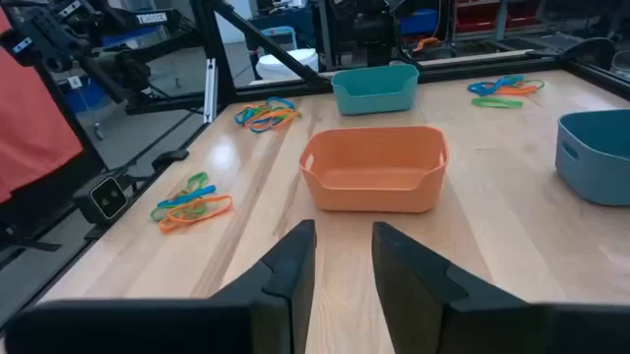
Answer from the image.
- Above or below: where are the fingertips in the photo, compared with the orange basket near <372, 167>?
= below
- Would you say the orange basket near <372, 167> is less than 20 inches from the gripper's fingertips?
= yes
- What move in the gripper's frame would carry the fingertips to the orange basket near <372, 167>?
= right by 2.4 inches / down by 2.9 inches / forward by 11.6 inches
